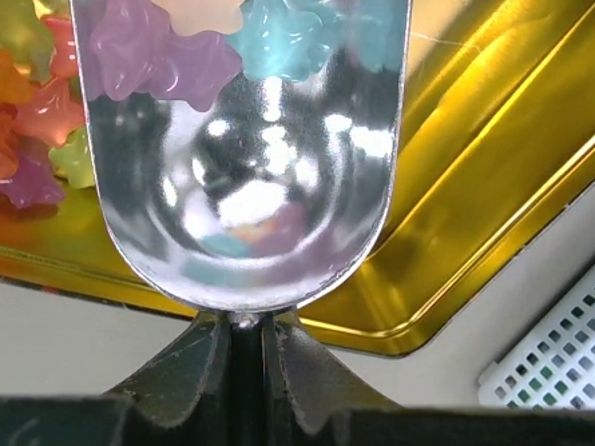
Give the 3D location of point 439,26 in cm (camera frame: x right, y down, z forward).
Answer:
(5.3, -7.3, 19.8)

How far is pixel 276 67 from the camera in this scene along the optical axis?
106mm

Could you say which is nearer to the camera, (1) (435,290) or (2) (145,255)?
(2) (145,255)

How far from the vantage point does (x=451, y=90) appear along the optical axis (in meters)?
0.22

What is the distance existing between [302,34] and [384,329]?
0.17 meters

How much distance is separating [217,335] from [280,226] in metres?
0.03

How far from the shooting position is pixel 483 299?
0.33m

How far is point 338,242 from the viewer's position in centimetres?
11.5

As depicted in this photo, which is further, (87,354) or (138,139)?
(87,354)

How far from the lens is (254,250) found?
0.11m

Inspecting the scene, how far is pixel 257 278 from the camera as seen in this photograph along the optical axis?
11.3 centimetres

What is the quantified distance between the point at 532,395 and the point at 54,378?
0.29 metres

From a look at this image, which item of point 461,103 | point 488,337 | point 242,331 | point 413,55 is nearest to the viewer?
point 242,331

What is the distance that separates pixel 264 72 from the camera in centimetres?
10.6

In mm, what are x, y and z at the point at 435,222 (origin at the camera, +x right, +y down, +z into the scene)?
(61, 0, 238)

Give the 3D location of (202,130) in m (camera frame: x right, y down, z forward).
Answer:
(-0.020, -0.019, 0.108)

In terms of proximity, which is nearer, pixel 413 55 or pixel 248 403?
pixel 248 403

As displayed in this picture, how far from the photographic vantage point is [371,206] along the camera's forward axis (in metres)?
0.12

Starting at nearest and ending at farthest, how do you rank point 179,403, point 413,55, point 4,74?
point 179,403
point 4,74
point 413,55

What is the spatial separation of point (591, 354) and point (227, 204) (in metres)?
0.30

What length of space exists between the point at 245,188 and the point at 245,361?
3.7cm

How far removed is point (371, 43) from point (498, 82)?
5.21 inches

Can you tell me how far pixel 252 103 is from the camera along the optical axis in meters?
0.11
